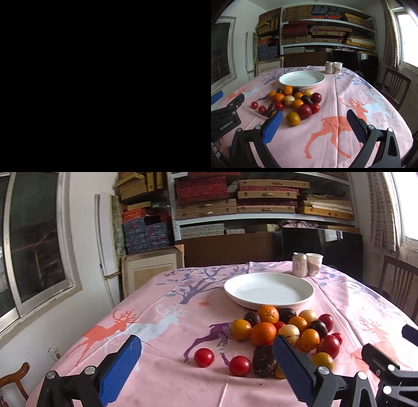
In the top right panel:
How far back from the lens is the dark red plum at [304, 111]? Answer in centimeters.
20.2
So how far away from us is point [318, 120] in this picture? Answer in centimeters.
20.4
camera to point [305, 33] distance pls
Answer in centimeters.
106.5
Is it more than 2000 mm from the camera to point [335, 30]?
Nope
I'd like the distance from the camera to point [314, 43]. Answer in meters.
1.210
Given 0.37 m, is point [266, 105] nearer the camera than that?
Yep
